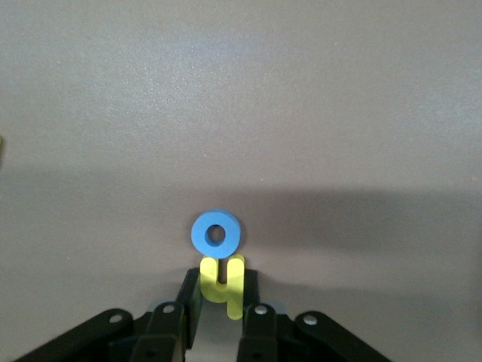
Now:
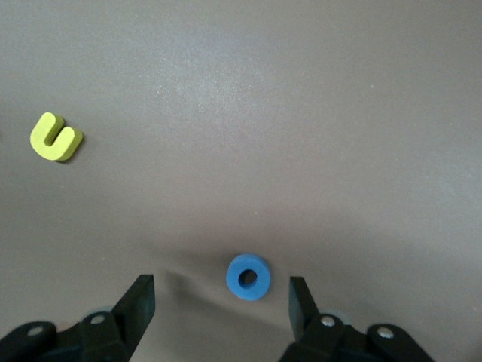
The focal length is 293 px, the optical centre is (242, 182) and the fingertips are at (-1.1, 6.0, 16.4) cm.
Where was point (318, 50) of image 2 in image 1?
out of view
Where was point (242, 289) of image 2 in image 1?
[212, 246]
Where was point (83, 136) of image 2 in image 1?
[1, 139]
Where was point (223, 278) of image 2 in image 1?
[188, 237]
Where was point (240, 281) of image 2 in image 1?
[207, 238]
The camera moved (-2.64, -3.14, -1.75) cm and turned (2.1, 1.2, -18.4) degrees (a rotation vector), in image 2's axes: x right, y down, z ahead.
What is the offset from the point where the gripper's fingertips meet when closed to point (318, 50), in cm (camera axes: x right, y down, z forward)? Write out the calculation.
Same point in image 1: out of view, so can't triangulate
Estimated depth ≈ 16.6 cm
Right of the camera = (x − centre x) × depth ÷ focal length = (318 − 242) × 16.6 ÷ 293 = 4.3 cm
Down from the camera = (y − centre y) × depth ÷ focal length = (50 − 182) × 16.6 ÷ 293 = -7.5 cm
From the fingertips = (right, down, depth) − fingertips = (4.3, -7.5, 16.6) − (-1.1, 6.0, 16.4) = (5.4, -13.5, 0.2) cm
Between the fingers? no
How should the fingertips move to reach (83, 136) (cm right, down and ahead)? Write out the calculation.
Same point in image 1: (1, 139)
Lens distortion: small
Without the rotation = (1, 139) rotated by (-2.1, -1.2, 18.4) degrees = (18, 74)
Disparity in x = 18 − 83 = -65 px
Pixels from centre = 18 − 242 = -224 px
Depth = (focal length × move right − pixels from centre × move ahead) ÷ disparity = (293 × (-2.64) − (-224) × (-1.75)) ÷ (-65) = (-773.52 − 392) ÷ (-65) = -1165.52 ÷ (-65) = 17.9 cm
Right of the camera = (x − centre x) × depth ÷ focal length = (83 − 242) × 17.9 ÷ 293 = -9.7 cm
Down from the camera = (y − centre y) × depth ÷ focal length = (136 − 182) × 17.9 ÷ 293 = -2.8 cm
From the fingertips = (right, down, depth) − fingertips = (-9.7, -2.8, 17.9) − (-1.1, 6.0, 16.4) = (-8.6, -8.8, 1.5) cm
Between the fingers? no
